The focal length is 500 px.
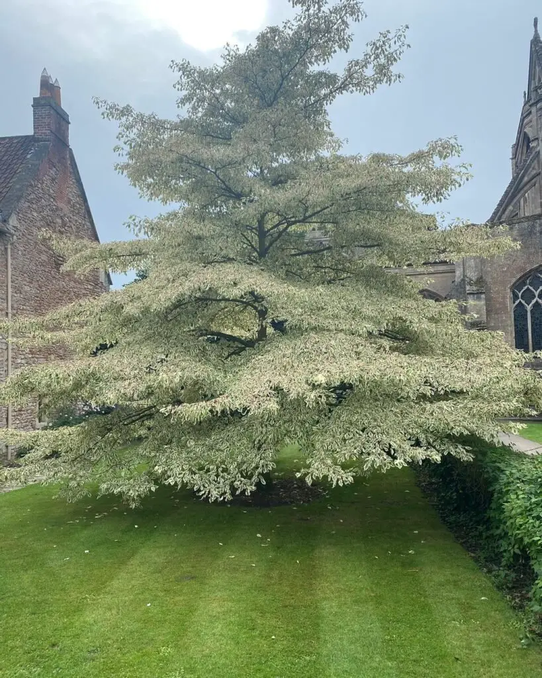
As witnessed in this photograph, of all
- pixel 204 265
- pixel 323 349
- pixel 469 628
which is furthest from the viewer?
pixel 204 265

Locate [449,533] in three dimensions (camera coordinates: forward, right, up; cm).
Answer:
(801, 286, -313)

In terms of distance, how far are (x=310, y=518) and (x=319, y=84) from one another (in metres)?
8.30

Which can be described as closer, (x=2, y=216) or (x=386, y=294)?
(x=386, y=294)

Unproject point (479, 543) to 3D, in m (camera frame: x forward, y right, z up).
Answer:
(7.41, 3.10, -3.04)

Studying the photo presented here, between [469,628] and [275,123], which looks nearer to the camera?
[469,628]

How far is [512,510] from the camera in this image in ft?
18.0

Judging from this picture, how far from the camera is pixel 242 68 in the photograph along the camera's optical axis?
9.55 meters

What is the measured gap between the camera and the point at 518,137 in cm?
2919

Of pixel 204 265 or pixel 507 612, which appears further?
pixel 204 265

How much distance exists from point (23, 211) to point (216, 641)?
13756 millimetres

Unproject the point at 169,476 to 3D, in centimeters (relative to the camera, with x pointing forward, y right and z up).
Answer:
(702, -143, -193)

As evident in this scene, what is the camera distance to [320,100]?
9.98m

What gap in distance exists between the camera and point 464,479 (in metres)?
8.16

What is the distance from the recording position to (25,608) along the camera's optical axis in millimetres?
5766

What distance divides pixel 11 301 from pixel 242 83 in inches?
354

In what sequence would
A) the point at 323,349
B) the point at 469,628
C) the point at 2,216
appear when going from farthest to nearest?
1. the point at 2,216
2. the point at 323,349
3. the point at 469,628

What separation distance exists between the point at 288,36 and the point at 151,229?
450 cm

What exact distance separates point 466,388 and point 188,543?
4.82 meters

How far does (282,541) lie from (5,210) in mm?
12010

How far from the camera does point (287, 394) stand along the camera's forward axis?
21.8 ft

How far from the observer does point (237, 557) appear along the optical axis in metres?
7.21

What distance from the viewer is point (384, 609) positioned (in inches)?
221
